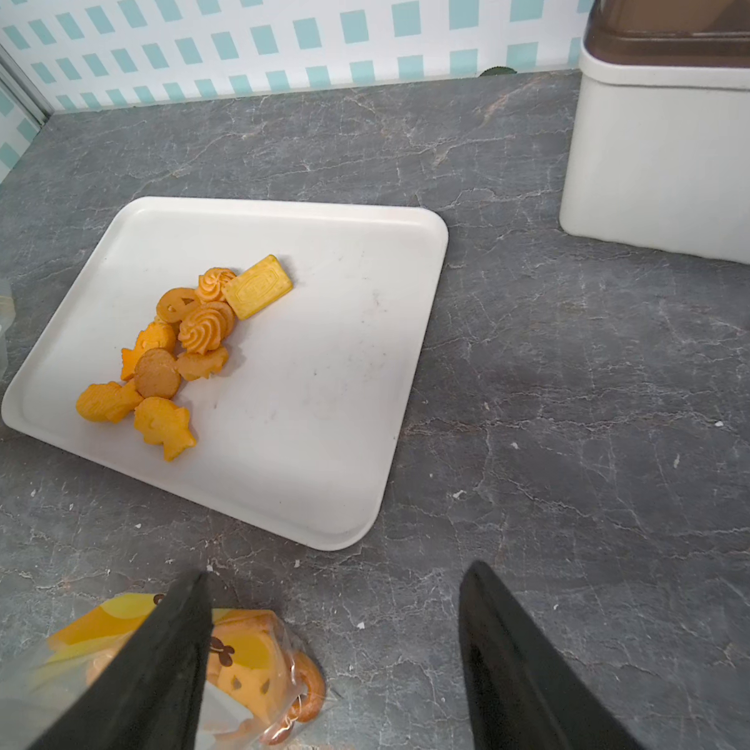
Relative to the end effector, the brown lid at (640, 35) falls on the right.
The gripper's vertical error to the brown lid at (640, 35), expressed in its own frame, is 13 cm up.
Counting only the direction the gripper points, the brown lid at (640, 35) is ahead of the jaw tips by 19 cm.
